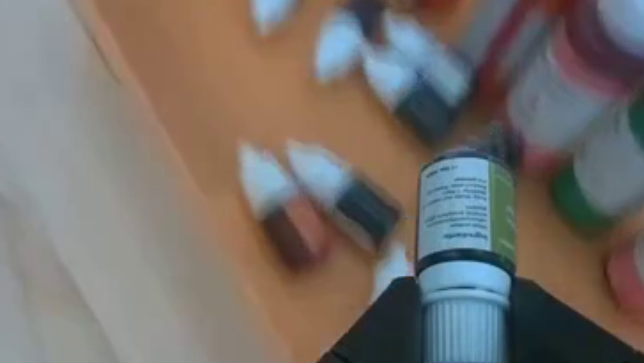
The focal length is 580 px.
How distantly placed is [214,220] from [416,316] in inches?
5.37

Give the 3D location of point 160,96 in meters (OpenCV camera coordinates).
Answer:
(-0.060, -0.032, 0.231)

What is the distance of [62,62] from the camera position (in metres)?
0.233

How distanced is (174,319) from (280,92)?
0.096 meters

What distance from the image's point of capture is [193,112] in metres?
0.229

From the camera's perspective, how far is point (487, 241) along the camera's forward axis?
96 mm

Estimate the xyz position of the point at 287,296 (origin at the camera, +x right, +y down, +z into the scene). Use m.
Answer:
(-0.011, 0.040, 0.203)

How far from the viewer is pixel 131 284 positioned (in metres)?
0.200

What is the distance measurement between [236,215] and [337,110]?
0.060 meters

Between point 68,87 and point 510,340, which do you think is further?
point 68,87

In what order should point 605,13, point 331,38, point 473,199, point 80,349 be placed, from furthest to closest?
1. point 331,38
2. point 80,349
3. point 605,13
4. point 473,199

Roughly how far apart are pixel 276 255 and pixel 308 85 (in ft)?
0.243

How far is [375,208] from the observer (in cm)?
20.6

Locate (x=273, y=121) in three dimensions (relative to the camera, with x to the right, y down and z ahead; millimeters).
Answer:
(-18, -23, 232)

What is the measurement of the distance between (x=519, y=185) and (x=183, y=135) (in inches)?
5.36

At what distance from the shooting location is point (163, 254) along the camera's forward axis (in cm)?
20.6

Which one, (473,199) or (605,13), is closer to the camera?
(473,199)

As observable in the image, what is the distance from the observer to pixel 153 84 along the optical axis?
0.233 meters

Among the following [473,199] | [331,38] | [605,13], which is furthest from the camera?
[331,38]

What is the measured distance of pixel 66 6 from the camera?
244 millimetres

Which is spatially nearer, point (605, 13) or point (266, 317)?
point (605, 13)

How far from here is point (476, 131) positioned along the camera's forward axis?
23.3 centimetres

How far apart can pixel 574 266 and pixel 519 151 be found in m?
0.053
